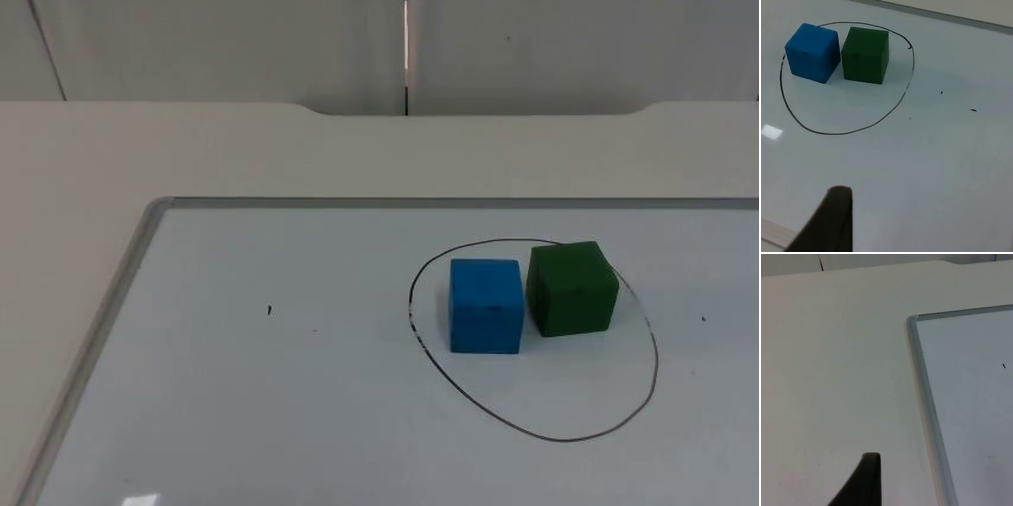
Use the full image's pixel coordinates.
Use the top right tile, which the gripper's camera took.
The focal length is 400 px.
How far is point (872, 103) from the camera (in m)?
0.49
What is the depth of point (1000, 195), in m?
0.41
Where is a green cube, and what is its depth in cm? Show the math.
Position in the image: (866, 53)
Edge pixels: (861, 82), (869, 28)
Size in the image = √((869 − 861)² + (82 − 28)²) = 55 px
Real size ≈ 6.7 cm
Depth = focal length × real size / size in the image = 400 × 6.7 / 55 = 48.7 cm
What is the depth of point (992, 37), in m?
0.57
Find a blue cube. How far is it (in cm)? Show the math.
Position in the image: (813, 52)
Edge pixels: (805, 77), (820, 27)
Size in the image = √((820 − 805)² + (77 − 27)²) = 52 px
Real size ≈ 6.7 cm
Depth = focal length × real size / size in the image = 400 × 6.7 / 52 = 51.5 cm
